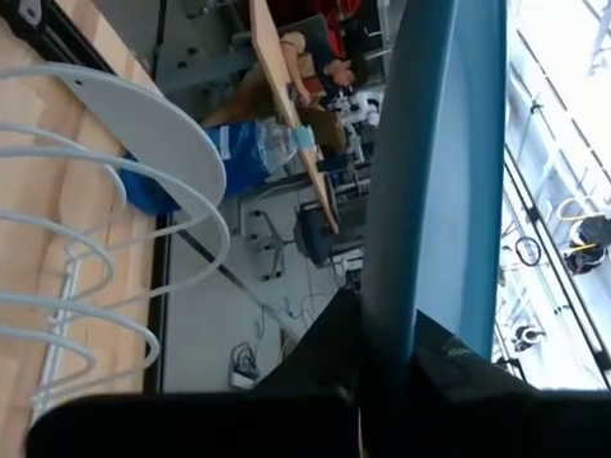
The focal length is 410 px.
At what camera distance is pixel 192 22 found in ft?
11.297

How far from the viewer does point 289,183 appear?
3402mm

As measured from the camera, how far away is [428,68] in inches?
3.05

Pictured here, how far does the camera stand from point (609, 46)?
3319mm

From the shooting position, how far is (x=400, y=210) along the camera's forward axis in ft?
0.246

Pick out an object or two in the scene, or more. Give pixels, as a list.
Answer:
- blue plate (433, 152)

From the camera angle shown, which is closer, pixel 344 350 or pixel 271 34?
pixel 344 350

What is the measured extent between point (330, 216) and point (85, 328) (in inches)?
112.22

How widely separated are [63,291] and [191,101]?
271.8cm

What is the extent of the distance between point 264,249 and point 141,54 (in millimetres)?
1834

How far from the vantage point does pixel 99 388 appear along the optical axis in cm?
46.6

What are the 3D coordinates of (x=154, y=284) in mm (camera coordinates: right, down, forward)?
(-223, 82, 617)

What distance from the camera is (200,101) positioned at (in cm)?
304.5

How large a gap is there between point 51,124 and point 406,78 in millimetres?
527

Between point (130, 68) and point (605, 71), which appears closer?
point (130, 68)

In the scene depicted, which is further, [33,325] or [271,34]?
[271,34]

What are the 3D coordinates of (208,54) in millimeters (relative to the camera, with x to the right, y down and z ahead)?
(-836, -1511, 3566)

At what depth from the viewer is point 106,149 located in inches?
22.88
